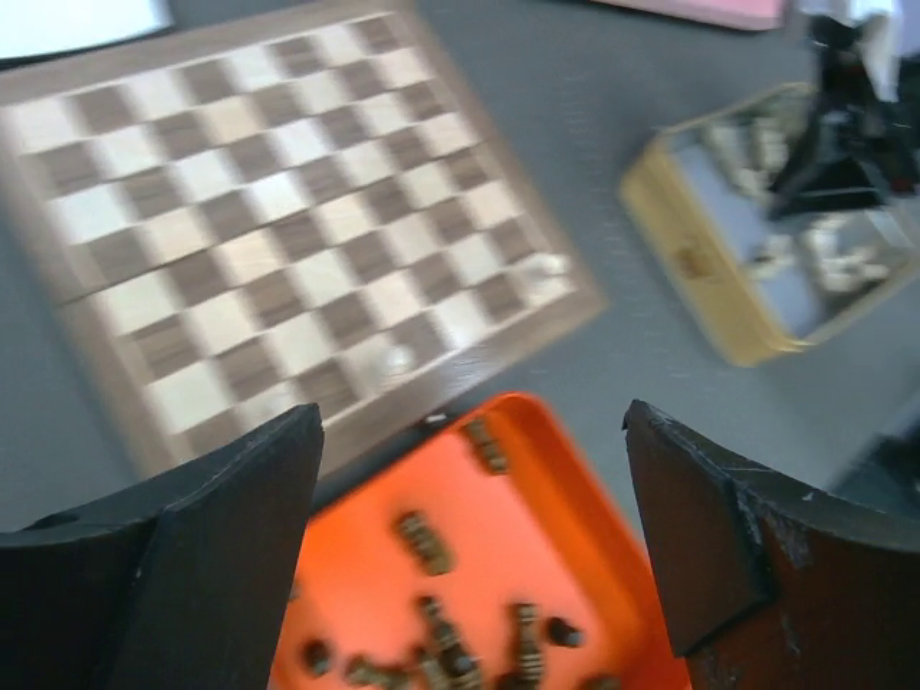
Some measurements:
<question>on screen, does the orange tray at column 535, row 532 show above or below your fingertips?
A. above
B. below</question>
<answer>B</answer>
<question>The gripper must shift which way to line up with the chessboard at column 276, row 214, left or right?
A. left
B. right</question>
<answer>A</answer>
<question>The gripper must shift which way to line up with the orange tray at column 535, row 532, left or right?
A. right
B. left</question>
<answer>A</answer>
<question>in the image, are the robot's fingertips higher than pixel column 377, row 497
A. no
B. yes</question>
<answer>B</answer>
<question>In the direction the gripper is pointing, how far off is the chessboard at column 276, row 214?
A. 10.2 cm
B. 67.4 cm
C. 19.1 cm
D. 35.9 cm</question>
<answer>C</answer>
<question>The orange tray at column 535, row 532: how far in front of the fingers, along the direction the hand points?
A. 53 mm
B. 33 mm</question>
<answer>A</answer>
